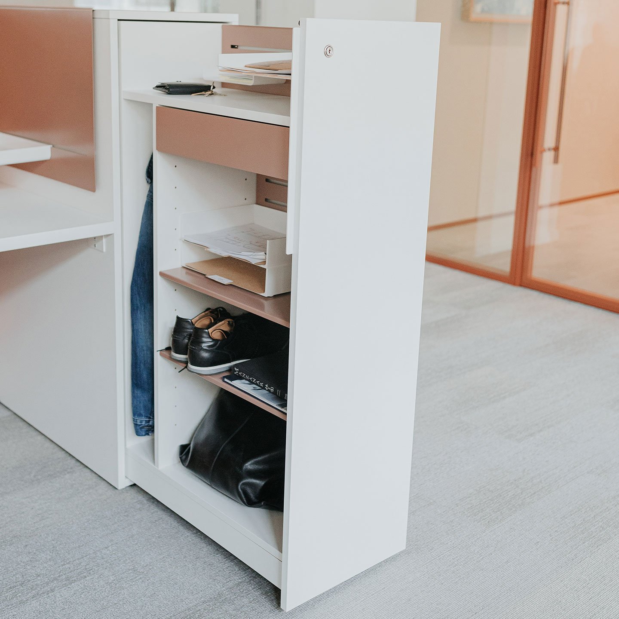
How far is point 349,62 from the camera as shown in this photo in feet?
4.74

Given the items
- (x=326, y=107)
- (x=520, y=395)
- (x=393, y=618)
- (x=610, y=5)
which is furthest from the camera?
(x=610, y=5)

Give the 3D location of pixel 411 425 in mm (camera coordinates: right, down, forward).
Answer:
(243, 277, 1838)

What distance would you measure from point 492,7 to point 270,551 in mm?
3329

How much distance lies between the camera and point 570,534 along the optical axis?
206 centimetres

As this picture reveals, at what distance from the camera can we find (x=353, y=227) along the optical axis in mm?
1572

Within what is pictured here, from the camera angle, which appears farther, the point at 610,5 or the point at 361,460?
the point at 610,5

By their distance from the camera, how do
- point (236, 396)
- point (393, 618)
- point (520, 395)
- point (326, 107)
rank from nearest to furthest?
point (326, 107) < point (393, 618) < point (236, 396) < point (520, 395)

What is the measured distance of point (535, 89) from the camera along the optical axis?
3.95m

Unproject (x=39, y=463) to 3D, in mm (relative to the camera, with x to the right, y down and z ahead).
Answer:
(-800, 456, 2283)

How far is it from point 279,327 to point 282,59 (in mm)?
680

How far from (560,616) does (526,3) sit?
3.15 meters

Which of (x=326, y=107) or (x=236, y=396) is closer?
(x=326, y=107)

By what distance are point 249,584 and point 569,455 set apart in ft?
3.89

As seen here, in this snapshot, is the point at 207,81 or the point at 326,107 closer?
the point at 326,107

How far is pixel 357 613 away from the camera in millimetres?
1734

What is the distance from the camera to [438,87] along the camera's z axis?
170 inches

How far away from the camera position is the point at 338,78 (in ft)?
4.73

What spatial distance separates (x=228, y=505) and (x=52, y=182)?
1025 mm

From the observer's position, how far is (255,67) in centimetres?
170

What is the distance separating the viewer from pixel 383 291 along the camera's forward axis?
1.67 m

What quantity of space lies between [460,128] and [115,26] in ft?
9.34

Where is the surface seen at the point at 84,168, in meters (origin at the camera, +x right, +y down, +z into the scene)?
(-0.58, -0.37, 2.00)
